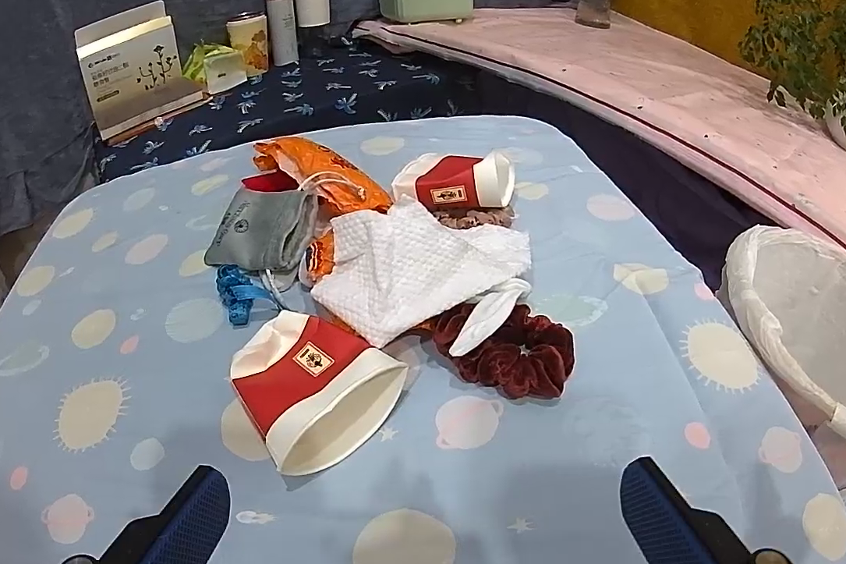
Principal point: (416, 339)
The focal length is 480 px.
**Question:** Where in 3D space is the red-and-white paper cup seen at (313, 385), relative to the camera? Use the camera axes x right, y up, z backward and give the answer in m.
**Answer:** (-0.058, -0.034, -0.254)

**Question:** Output the position of the dark red scrunchie relative to the camera: x, y, z in m, axes x right, y up, z backward.
**Answer:** (0.063, -0.020, -0.281)

